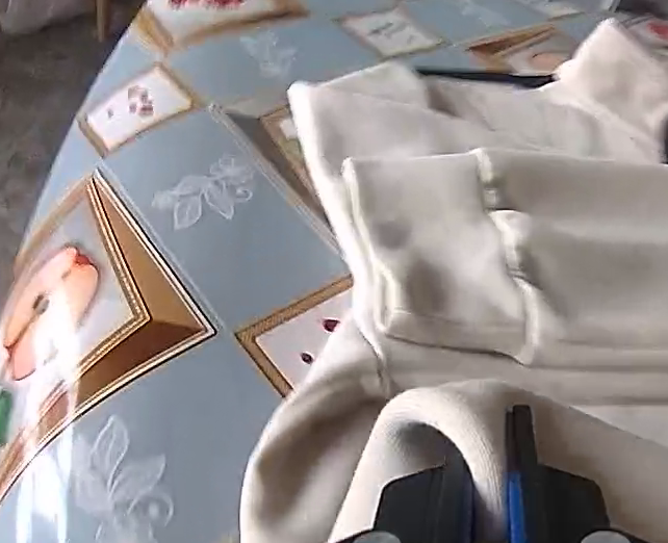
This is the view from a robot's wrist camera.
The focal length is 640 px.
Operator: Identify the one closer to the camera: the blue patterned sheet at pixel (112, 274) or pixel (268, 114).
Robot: The blue patterned sheet at pixel (112, 274).
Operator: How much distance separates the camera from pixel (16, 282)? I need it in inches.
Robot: Roughly 12.0 in.
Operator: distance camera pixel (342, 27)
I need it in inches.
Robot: Roughly 17.9 in.
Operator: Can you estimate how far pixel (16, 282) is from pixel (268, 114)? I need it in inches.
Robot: Roughly 6.7 in.
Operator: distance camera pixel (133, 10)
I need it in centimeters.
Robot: Roughly 134.9 cm.
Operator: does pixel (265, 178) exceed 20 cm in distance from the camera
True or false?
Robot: True.
